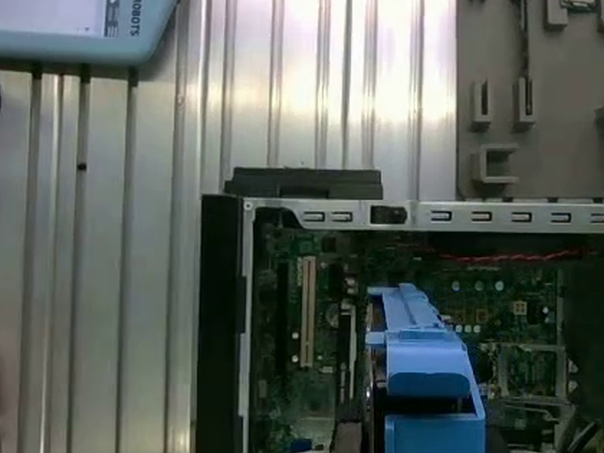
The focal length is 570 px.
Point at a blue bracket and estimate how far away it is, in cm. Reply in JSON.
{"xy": [433, 450], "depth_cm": 11.8}
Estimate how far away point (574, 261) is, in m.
0.460
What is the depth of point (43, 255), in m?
0.472
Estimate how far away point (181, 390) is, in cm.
47.4
